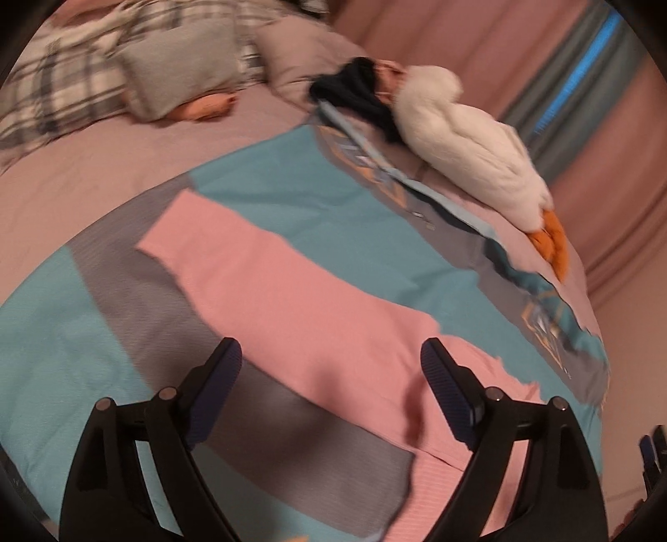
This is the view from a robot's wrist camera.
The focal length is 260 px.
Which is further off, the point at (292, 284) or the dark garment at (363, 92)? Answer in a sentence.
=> The dark garment is further.
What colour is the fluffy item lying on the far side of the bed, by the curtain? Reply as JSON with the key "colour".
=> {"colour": "cream"}
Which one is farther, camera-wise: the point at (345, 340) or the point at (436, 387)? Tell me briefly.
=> Looks like the point at (345, 340).
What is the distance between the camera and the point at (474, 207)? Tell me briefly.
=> Close to 48.6 centimeters.
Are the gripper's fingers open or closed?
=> The gripper's fingers are open.
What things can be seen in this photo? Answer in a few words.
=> Bed, striped bedding, pillows, clothes, curtains, gripper fingers
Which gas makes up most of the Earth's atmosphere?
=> Nitrogen makes up most of the Earth's atmosphere.
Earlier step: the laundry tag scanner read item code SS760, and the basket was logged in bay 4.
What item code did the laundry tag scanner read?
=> The laundry tag scanner read item code SS760.
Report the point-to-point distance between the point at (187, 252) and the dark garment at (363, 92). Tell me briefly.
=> Straight line: 47.9 centimeters.
